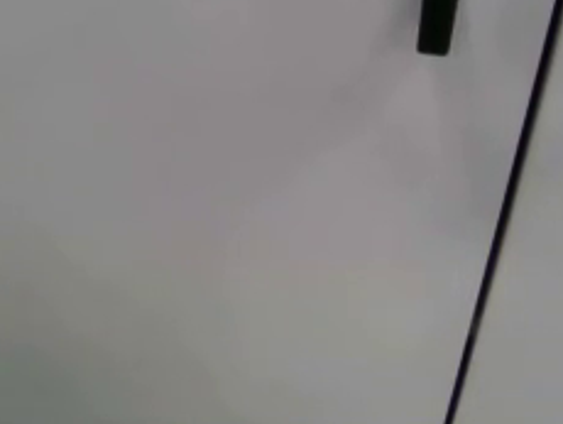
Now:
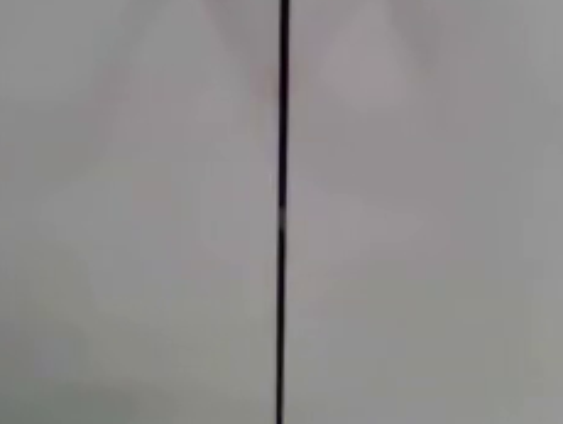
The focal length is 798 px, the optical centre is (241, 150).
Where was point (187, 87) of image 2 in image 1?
[396, 172]
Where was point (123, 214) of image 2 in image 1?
[294, 289]
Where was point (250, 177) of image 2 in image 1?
[448, 276]
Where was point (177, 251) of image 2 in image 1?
[346, 335]
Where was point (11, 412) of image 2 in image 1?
out of view
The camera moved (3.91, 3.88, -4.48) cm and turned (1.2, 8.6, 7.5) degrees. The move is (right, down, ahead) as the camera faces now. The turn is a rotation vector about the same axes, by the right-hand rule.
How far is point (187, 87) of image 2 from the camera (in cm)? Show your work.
Match in image 1: (396, 172)
Lens distortion: small
Without the rotation = (396, 172) rotated by (-1.2, -8.6, -7.5) degrees = (277, 176)
Shift in x = 277 - 187 = 90 px
Pixels from centre = 277 - 241 = 36 px
Depth = (focal length * move right - pixels from centre * move ahead) / shift = (798 * 3.91 - 36 * (-4.48)) / 90 = (3120.18 - (-161.28)) / 90 = 3281.46 / 90 = 36.5 cm
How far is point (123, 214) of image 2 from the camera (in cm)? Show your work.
Match in image 1: (294, 289)
Lens distortion: small
Without the rotation = (294, 289) rotated by (-1.2, -8.6, -7.5) degrees = (193, 306)
Shift in y = 306 - 214 = 92 px
Pixels from centre = 306 - 150 = 156 px
Depth = (focal length * move down - pixels from centre * move ahead) / shift = (798 * 3.88 - 156 * (-4.48)) / 92 = (3096.24 - (-698.88)) / 92 = 3795.12 / 92 = 41.3 cm
